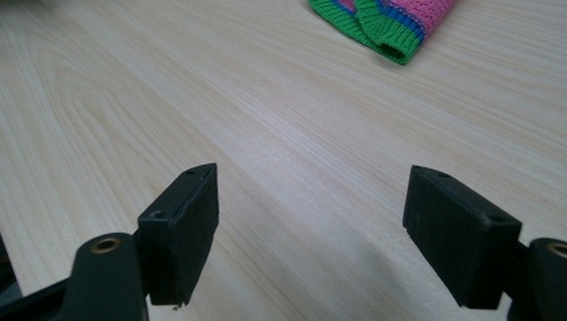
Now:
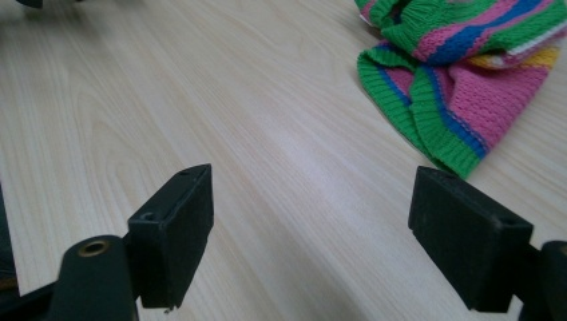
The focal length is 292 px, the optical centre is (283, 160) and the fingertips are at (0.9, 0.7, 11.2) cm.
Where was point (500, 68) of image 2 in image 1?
out of view
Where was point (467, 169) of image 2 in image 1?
[409, 46]
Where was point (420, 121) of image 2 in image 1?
[366, 22]
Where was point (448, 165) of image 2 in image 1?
[391, 45]
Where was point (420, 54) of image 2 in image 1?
out of view
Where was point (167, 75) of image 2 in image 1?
[127, 25]
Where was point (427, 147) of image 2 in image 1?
[373, 41]
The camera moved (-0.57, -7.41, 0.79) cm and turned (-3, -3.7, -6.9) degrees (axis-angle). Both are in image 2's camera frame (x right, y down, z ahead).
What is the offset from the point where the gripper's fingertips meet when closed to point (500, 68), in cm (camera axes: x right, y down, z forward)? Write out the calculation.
Same point in image 1: out of view, so can't triangulate
Estimated depth ≈ 18.1 cm
Right of the camera ≈ 13.7 cm
Down from the camera ≈ -5.7 cm
Offset = (right, down, depth) - fingertips = (13.7, -5.7, 18.1) - (0.9, 0.7, 11.2) = (12.8, -6.4, 6.9) cm
Between the fingers? no
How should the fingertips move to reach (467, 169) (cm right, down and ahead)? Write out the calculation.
Same point in image 1: (409, 46)
Lens distortion: small
With the camera's turn undone = (409, 46) rotated by (3, 3.7, 6.9) degrees = (450, 42)
Disparity in y = 42 - 169 = -127 px
Pixels from centre = 42 - 160 = -118 px
Depth = (focal length · move down - pixels from centre · move ahead) / disparity = (292 · (-7.41) - (-118) · 0.79) / (-127) = (-2163.72 - (-93.22)) / (-127) = -2070.5 / (-127) = 16.3 cm
Right of the camera = (x - centre x) · depth / focal length = (467 - 283) · 16.3 / 292 = 10.3 cm
Down from the camera = (y - centre y) · depth / focal length = (169 - 160) · 16.3 / 292 = 0.5 cm
Offset = (right, down, depth) - fingertips = (10.3, 0.5, 16.3) - (0.9, 0.7, 11.2) = (9.4, -0.2, 5.1) cm
Between the fingers? no
